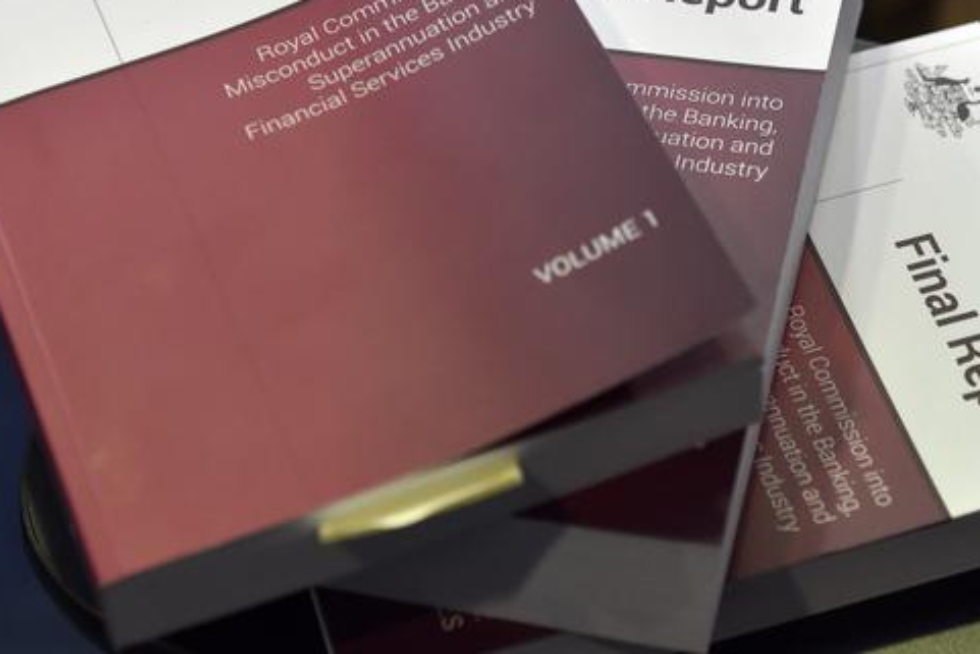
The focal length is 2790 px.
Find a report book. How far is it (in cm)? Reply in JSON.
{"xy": [308, 198], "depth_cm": 74.1}
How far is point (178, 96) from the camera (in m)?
0.762
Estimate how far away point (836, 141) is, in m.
0.843
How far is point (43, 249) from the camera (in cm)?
73.5
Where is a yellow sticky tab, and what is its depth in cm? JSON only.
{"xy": [420, 498], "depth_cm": 69.7}
